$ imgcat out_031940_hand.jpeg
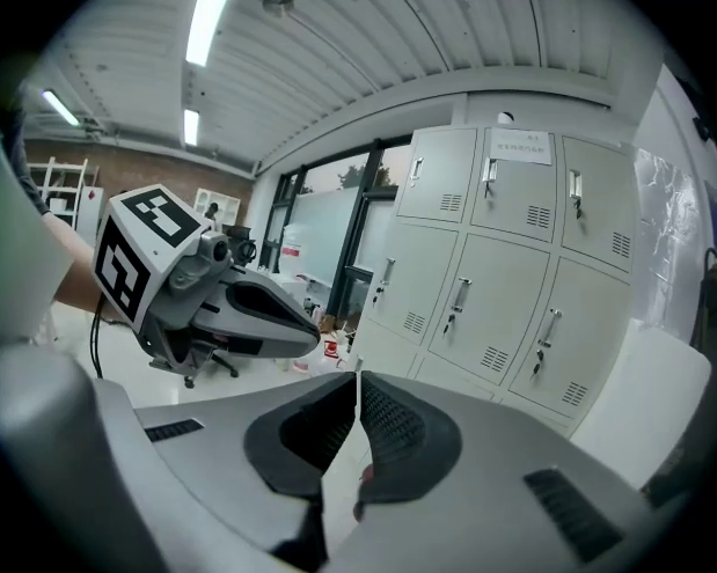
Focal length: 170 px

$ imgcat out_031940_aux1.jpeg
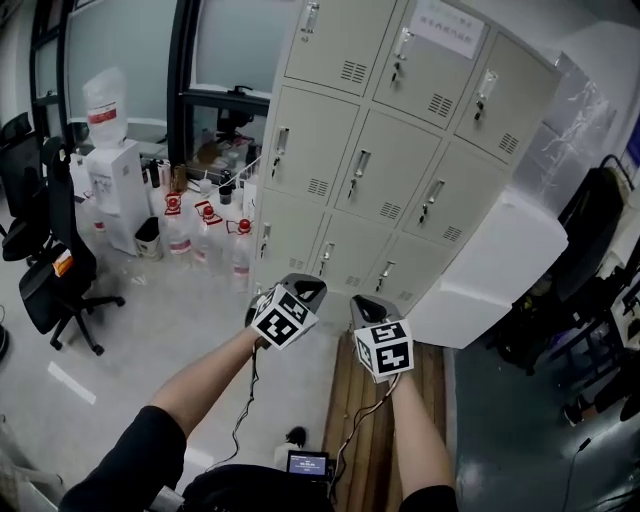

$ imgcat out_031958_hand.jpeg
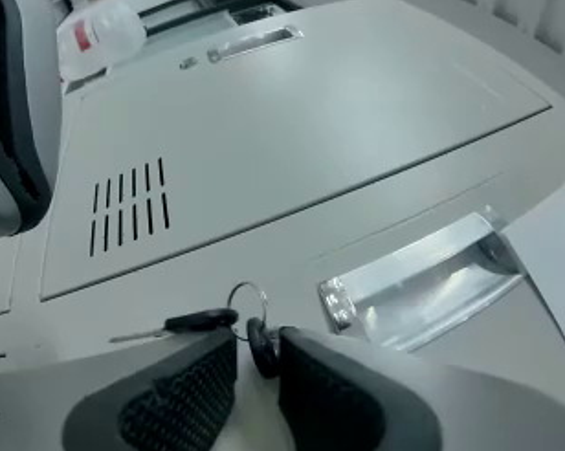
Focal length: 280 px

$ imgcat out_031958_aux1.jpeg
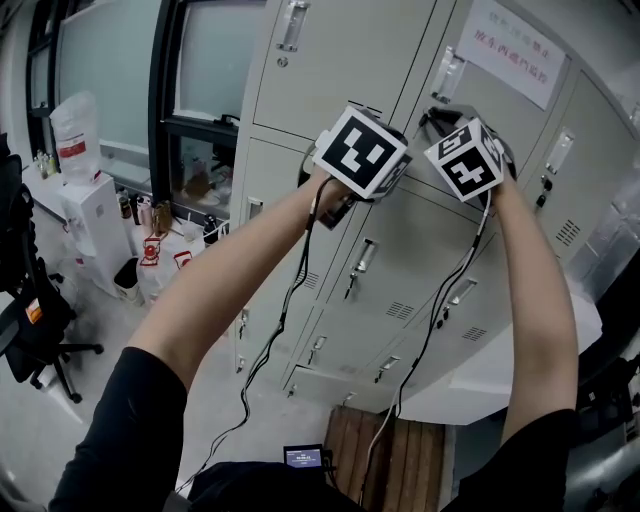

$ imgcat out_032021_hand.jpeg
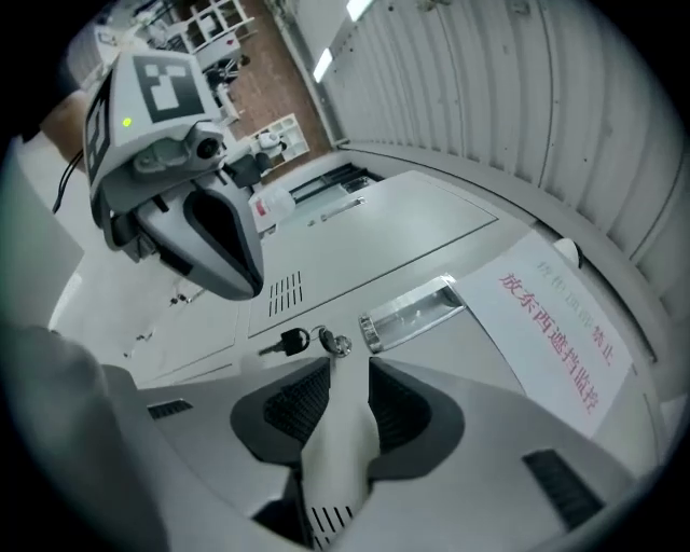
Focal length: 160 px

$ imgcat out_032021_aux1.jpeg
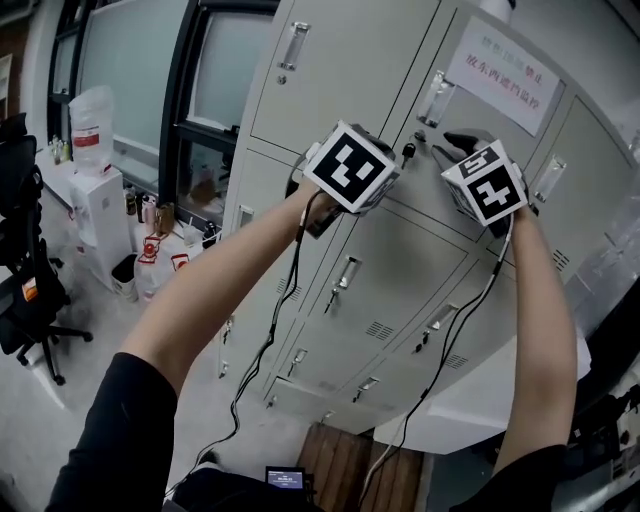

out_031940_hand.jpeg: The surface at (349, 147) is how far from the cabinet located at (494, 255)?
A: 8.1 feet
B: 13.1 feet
A
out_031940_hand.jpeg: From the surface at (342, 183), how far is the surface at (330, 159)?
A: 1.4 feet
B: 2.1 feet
B
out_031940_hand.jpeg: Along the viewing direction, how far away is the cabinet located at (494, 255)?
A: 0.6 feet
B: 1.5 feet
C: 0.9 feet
B
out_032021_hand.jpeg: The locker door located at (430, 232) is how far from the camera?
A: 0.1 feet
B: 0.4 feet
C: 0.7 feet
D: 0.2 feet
C
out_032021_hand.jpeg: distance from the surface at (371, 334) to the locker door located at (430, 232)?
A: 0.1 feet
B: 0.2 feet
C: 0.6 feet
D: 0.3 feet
C
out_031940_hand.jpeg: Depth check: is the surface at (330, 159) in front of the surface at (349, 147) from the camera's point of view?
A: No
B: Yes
A
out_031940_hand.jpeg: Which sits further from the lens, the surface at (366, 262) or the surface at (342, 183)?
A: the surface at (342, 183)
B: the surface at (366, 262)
A
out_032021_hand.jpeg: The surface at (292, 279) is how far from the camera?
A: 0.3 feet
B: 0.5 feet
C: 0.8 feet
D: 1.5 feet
C
